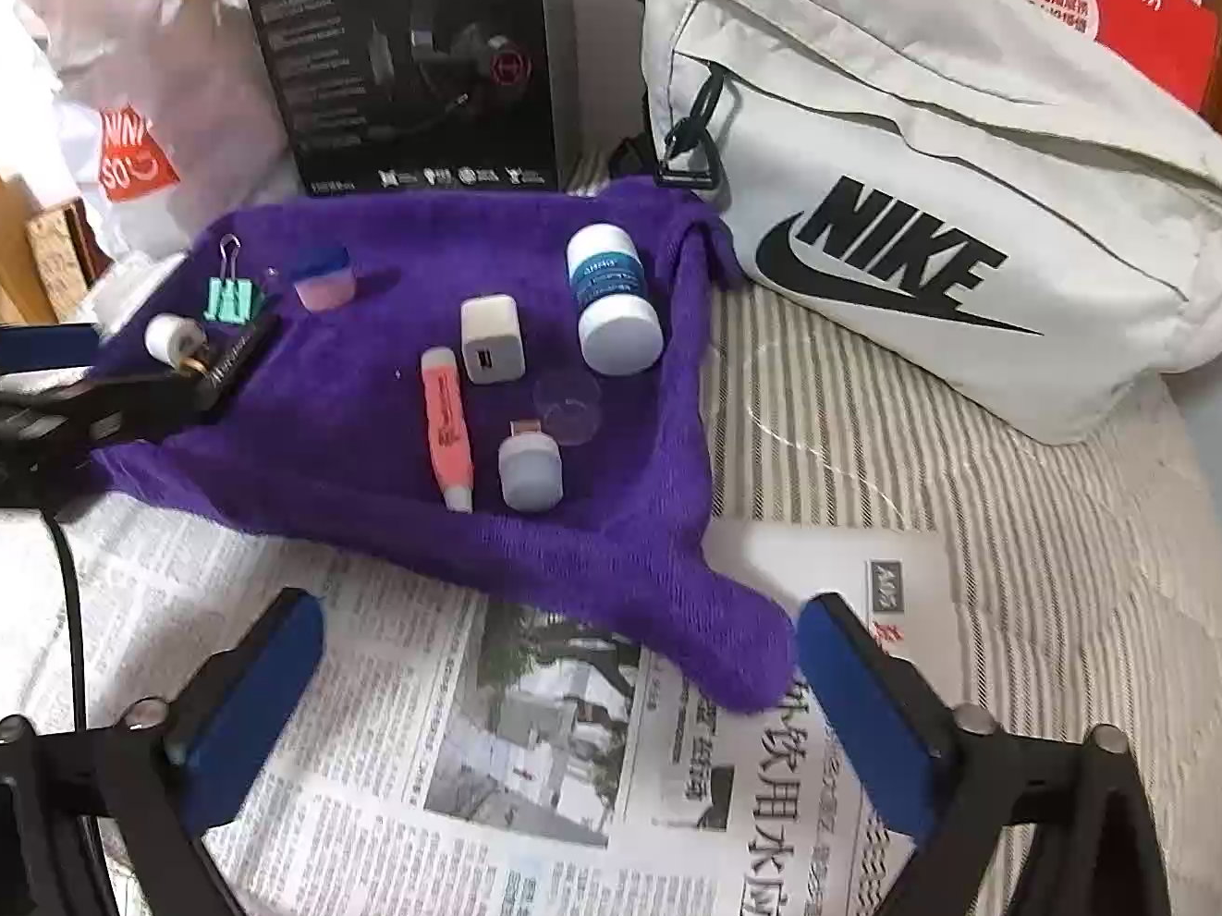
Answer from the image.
Find the true width of the white charger at [490, 319].
A) 8.8 cm B) 5.8 cm C) 2.6 cm D) 3.9 cm
C
Length of the white charger at [490, 319]?
A) 4.0 cm B) 34.7 cm C) 8.2 cm D) 16.9 cm
A
how far apart the newspaper at [494, 803] and the purple towel at [320, 444]
A) 17.1 cm B) 8.0 cm
A
How far is the newspaper at [494, 803] from where the picture was taken?
A) 22.4 cm B) 32.6 cm C) 10.6 cm D) 15.4 cm
D
